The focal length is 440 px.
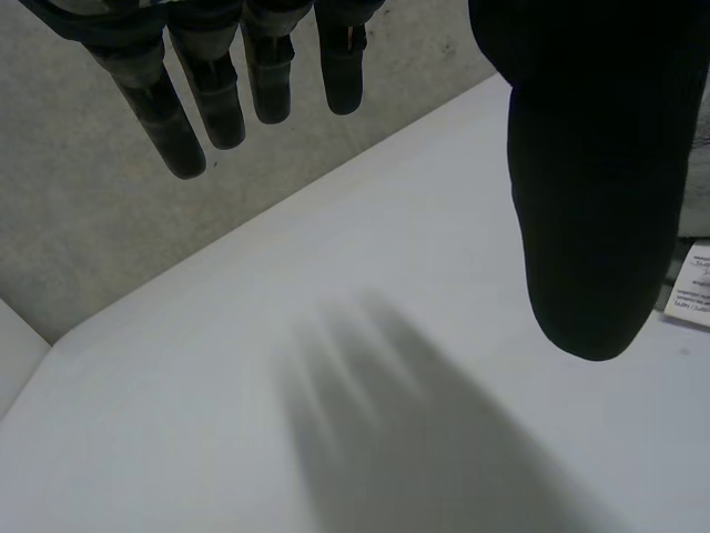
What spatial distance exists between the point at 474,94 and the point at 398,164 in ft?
0.76

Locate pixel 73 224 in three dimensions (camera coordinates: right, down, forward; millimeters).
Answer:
(-410, -66, 627)

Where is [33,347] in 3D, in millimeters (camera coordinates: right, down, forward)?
(-459, 109, 615)

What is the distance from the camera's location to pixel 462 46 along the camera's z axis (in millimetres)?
719

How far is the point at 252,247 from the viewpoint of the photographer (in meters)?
0.58

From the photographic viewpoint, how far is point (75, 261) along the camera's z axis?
64.4cm

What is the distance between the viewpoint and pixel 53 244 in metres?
0.63

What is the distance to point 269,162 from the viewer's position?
684 millimetres

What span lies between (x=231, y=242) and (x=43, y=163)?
0.27 m

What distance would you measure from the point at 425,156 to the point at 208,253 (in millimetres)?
346

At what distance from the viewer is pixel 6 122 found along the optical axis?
564mm

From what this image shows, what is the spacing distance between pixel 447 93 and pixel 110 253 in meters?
0.60

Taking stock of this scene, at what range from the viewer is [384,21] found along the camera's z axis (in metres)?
0.67

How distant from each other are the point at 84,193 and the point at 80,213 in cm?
3.0

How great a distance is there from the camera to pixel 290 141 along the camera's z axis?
684mm

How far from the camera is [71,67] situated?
566 millimetres

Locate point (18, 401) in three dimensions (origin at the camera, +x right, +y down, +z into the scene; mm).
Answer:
(-402, 156, 514)

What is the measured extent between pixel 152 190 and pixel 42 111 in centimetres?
16.2
